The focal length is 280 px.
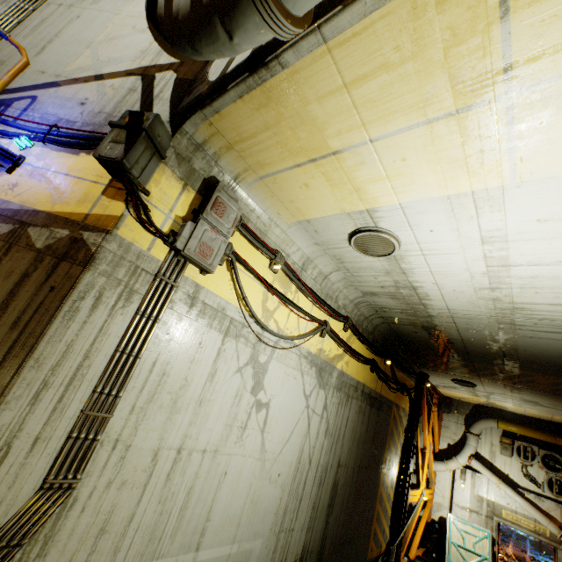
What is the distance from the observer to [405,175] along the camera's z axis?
3367 millimetres

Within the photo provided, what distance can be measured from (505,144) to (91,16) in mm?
6739

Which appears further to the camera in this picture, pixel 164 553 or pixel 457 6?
pixel 164 553

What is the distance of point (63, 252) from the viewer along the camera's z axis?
120 inches

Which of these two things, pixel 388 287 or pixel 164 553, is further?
pixel 388 287

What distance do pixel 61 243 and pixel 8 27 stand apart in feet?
15.7

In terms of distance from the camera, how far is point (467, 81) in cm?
234

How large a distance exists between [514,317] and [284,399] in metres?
4.76

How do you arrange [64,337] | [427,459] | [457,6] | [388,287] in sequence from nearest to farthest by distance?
[457,6] < [64,337] < [388,287] < [427,459]

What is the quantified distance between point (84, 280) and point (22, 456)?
1.68m

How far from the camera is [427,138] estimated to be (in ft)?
9.45

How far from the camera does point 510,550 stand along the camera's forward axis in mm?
17250

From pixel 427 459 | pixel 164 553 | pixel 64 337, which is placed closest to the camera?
pixel 64 337

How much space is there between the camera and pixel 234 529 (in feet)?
14.6

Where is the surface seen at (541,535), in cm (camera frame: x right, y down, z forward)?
(1074, 1049, 1159)

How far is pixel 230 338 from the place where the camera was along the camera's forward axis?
14.3 feet

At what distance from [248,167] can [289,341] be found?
3.19 meters

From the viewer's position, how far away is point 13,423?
2.53 metres

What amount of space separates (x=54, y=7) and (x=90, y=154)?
3.98 meters

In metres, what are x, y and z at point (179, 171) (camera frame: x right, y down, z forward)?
(-1.34, -1.45, 3.72)

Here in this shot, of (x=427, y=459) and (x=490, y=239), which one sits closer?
(x=490, y=239)

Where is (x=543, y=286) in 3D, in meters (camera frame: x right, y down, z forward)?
(4.10, 0.09, 4.39)

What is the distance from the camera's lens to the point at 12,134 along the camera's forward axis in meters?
3.69
